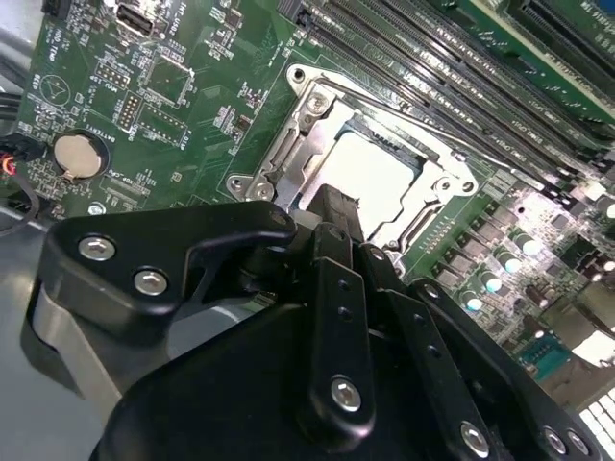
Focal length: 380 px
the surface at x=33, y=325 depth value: 0.075 m
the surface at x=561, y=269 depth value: 0.205 m
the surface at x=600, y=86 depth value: 0.162 m
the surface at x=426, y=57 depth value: 0.155 m
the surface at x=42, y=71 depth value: 0.158 m
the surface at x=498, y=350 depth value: 0.102 m
